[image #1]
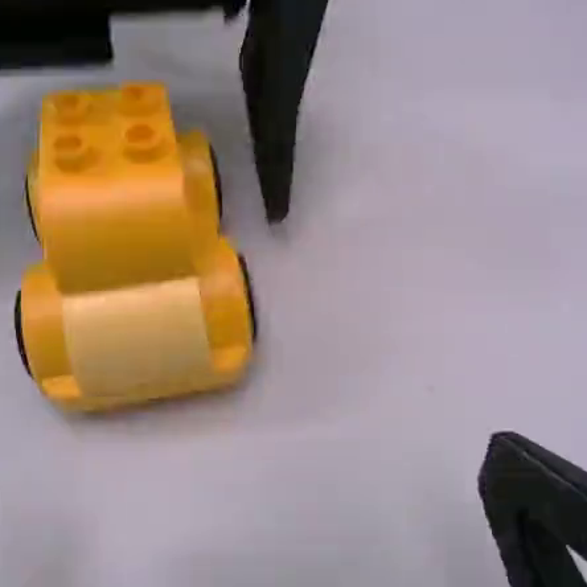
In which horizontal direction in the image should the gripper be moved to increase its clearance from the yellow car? right
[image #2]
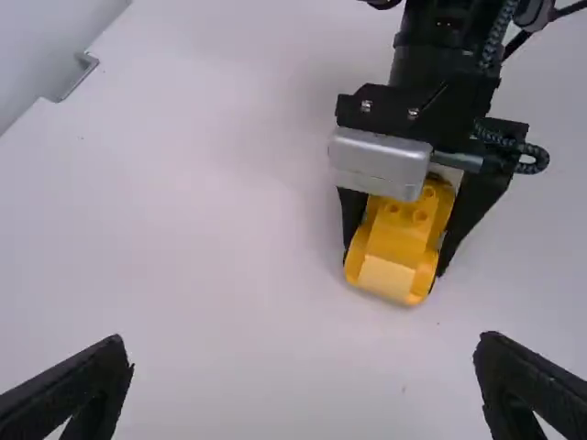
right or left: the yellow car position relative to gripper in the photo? right
